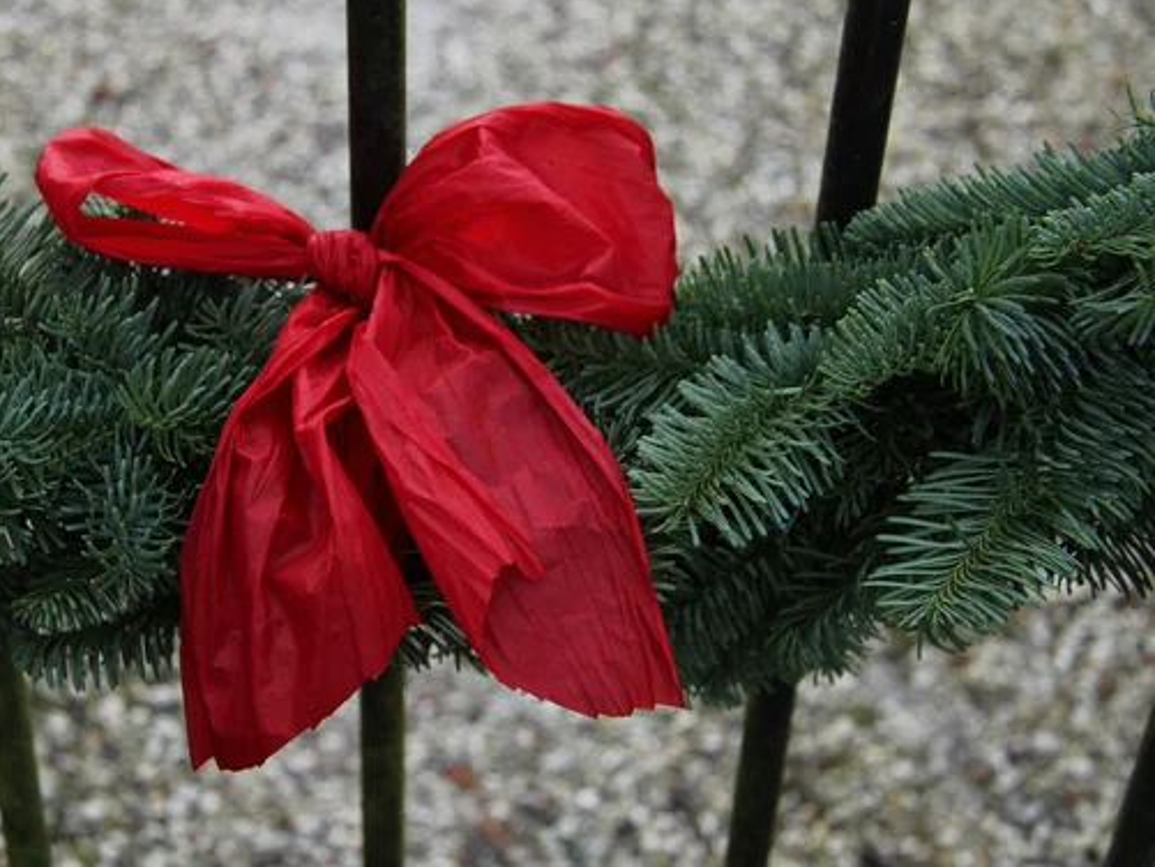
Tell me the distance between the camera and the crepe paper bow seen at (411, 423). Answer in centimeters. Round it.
73 centimeters
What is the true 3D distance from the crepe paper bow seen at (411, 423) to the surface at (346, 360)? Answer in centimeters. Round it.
3 centimeters
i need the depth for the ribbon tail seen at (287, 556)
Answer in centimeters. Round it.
74 centimeters
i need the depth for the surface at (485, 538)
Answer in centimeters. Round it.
72 centimeters
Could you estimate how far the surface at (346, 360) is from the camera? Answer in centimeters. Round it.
74 centimeters
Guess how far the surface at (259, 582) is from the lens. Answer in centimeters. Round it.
73 centimeters
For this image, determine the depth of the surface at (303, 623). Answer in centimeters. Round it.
73 centimeters
